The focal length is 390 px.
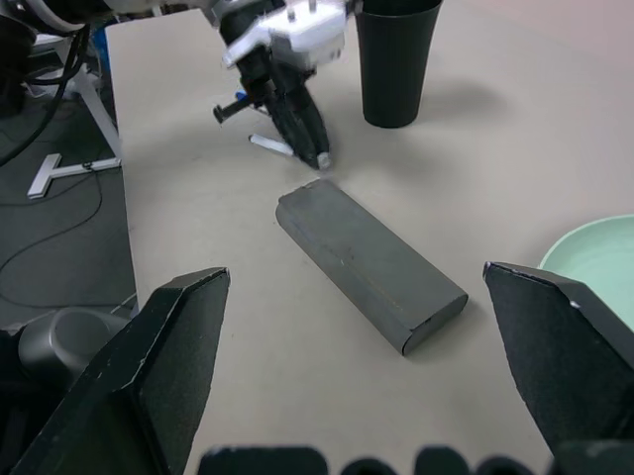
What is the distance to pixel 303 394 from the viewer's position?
0.753 ft

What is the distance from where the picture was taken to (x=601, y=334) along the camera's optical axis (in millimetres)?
63

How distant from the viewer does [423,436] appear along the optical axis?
207 millimetres

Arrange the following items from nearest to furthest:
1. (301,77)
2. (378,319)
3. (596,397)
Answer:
(596,397) → (378,319) → (301,77)

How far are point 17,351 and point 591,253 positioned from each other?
479mm

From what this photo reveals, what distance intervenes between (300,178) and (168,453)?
11.88 inches

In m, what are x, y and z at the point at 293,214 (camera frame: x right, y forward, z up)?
(-0.014, 0.301, 0.018)

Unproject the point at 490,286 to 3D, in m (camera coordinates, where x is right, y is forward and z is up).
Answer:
(0.046, 0.101, -0.013)

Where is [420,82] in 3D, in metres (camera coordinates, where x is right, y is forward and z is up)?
(0.103, 0.370, 0.148)

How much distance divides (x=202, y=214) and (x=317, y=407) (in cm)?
19.2

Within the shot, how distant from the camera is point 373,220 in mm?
295

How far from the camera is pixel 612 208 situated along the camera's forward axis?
0.296m

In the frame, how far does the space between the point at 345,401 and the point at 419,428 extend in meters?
0.043

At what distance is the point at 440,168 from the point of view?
0.347 m

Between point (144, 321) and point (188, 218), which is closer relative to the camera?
point (144, 321)

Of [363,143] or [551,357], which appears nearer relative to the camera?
[551,357]

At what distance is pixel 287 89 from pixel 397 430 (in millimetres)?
254

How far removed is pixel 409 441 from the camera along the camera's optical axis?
20.7 cm

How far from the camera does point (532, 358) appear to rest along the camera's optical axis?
81 mm

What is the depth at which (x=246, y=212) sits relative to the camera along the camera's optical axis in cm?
33.4

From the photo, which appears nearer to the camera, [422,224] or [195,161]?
[422,224]

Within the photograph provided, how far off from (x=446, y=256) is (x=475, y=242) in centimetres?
2.6

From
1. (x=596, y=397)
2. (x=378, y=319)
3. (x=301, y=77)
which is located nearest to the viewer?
(x=596, y=397)
